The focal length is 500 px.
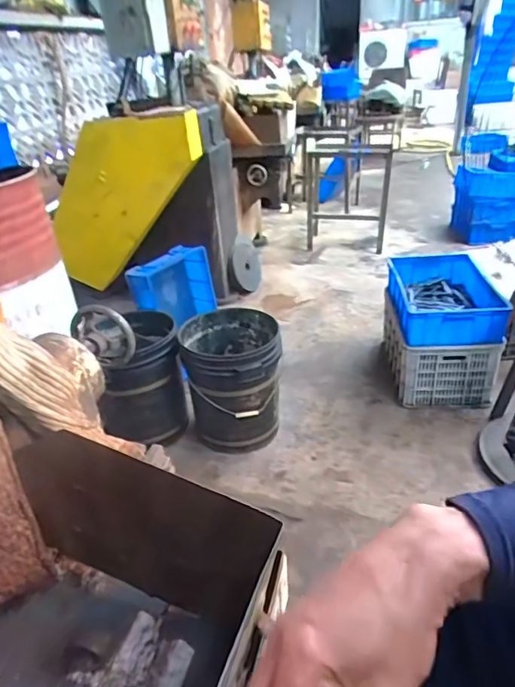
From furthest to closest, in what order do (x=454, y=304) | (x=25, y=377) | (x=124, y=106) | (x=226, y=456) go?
(x=124, y=106)
(x=454, y=304)
(x=226, y=456)
(x=25, y=377)

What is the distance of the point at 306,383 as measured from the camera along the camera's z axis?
7.318ft

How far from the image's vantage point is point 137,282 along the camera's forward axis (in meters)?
2.12

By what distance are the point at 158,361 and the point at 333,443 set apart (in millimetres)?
728

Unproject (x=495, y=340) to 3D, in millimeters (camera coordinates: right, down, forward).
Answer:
(890, -13, 1862)

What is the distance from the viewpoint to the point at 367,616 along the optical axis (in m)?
0.25

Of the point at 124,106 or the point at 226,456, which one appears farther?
the point at 124,106

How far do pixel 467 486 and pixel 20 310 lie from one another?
1661mm

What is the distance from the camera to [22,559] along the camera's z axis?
56.9cm

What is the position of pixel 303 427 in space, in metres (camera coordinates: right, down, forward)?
(0.183, 0.337, 1.994)

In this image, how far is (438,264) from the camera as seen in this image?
7.414 ft

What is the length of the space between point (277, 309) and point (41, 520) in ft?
8.12

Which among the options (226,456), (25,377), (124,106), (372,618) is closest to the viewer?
(372,618)

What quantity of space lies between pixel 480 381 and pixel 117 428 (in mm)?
1387

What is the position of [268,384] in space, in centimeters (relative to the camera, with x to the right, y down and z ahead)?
(3.9, 14.8, 179.1)

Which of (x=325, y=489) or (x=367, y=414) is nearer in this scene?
(x=325, y=489)

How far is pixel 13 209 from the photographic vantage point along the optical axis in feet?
5.46

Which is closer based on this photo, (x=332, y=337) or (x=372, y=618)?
(x=372, y=618)

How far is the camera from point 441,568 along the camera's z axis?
263mm

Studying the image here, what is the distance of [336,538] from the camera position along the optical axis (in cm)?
149.5

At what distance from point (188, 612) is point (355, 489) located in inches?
47.85

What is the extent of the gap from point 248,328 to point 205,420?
417 millimetres

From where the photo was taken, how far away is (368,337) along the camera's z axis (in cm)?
261.4
